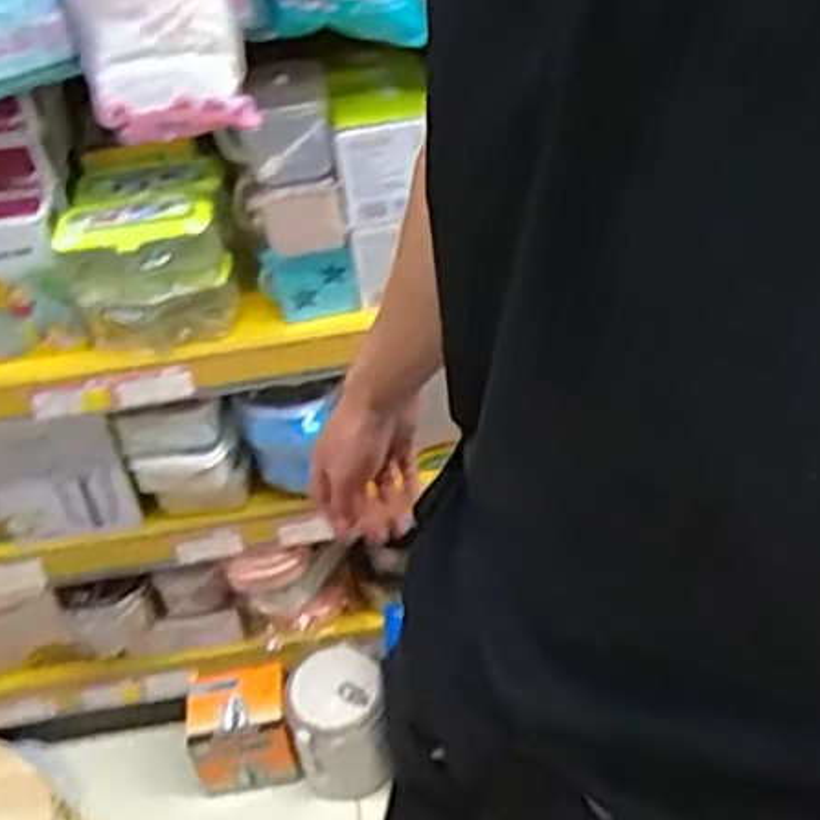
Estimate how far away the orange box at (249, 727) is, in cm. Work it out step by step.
Endpoints: (229, 669), (248, 791)
Actual size ≈ 17.3 cm
Size in the image = √((248 − 229)² + (791 − 669)²) = 123 px
Focal length ≈ 1040 px
Distance = focal length × actual size ÷ size in the image = 1040 × 17.3 ÷ 123 = 146.3 cm
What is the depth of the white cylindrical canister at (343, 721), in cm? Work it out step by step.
Endpoints: (331, 645), (343, 802)
Actual size ≈ 21.5 cm
Size in the image = √((343 − 331)² + (802 − 645)²) = 157 px
Distance = focal length × actual size ÷ size in the image = 1040 × 21.5 ÷ 157 = 142.4 cm
